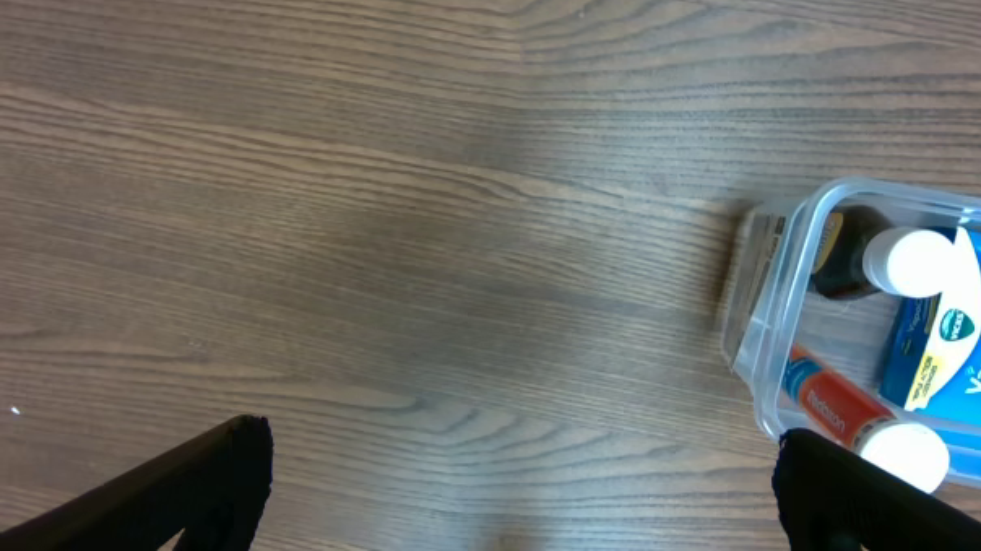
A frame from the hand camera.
Prompt: For the container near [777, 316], what's the left/right correction for the gripper?
Response: 4.8 inches right

Prompt: Depth reading at the container?
Response: 9.8 inches

